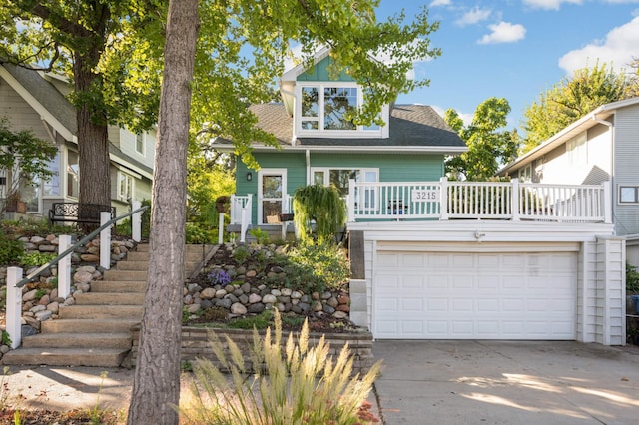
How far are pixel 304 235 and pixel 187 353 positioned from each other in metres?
3.66

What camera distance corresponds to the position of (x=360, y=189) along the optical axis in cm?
1121

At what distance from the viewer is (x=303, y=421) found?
8.79 feet

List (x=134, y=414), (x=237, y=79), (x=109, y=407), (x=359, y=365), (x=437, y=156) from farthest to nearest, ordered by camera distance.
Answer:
(x=437, y=156), (x=237, y=79), (x=359, y=365), (x=109, y=407), (x=134, y=414)

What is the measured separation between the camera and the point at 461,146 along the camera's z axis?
45.1ft

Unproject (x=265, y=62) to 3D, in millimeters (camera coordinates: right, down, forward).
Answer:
(-1176, -3248, 10062)

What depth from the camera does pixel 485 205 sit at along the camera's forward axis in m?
10.3

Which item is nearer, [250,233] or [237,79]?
[237,79]

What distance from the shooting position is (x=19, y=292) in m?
6.25

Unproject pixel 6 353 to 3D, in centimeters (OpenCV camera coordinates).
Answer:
(-409, 185, 608)

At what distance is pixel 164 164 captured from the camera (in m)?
3.58

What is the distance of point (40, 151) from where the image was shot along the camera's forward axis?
10.8 m

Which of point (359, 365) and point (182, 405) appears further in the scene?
point (359, 365)

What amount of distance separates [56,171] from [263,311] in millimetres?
9803

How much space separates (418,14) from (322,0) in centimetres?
235

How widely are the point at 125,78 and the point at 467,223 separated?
7.67 m

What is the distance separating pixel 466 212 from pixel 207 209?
899 cm

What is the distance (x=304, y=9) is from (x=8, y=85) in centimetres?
1212

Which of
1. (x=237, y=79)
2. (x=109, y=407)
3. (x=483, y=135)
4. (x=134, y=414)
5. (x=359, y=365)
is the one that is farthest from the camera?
(x=483, y=135)

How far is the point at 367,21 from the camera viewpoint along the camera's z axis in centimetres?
606

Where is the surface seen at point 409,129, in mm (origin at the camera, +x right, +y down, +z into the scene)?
(2920, -2694, 15047)

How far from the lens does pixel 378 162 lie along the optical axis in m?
14.2

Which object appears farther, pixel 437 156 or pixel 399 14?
pixel 437 156
